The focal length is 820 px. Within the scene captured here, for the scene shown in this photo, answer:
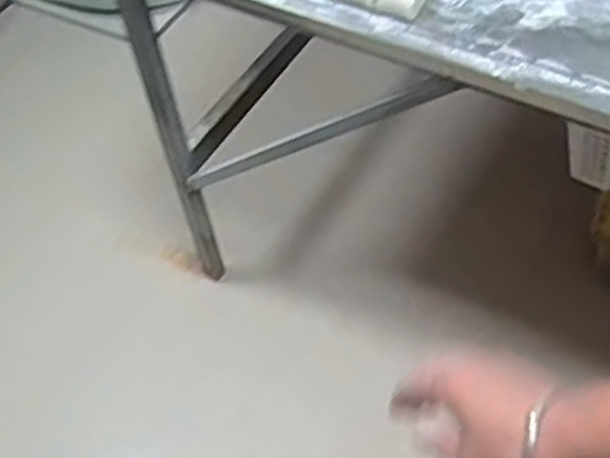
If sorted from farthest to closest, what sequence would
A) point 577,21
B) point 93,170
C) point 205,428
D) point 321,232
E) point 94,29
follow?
1. point 93,170
2. point 94,29
3. point 321,232
4. point 205,428
5. point 577,21

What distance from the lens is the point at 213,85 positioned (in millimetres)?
1773

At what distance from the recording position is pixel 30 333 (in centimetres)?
228.8

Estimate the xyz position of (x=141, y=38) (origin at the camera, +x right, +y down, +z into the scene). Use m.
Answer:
(-0.226, -0.263, 1.138)

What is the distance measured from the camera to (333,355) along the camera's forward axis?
4.740ft

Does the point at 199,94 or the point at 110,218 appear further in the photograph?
the point at 110,218

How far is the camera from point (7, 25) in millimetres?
2179

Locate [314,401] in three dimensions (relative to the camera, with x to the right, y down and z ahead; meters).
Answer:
(0.016, 0.296, 1.408)

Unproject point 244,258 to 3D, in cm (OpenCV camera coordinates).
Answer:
(-11.7, 5.7, 159.6)

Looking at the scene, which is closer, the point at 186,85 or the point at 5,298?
the point at 186,85

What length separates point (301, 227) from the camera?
1627 mm

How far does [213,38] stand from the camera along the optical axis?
172.1 centimetres

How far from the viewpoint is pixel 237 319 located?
161.8cm

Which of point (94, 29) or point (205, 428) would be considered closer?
point (205, 428)

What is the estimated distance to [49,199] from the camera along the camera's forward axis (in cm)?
230.8

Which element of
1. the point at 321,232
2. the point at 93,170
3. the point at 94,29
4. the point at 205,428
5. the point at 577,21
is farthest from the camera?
the point at 93,170

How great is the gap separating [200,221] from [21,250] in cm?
99.3

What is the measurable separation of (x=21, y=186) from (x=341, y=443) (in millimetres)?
1324

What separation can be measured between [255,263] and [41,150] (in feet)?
3.145

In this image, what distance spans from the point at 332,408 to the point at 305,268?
344 millimetres

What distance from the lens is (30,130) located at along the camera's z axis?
224.7 cm

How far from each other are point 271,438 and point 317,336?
204mm

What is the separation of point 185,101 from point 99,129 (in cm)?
63.4
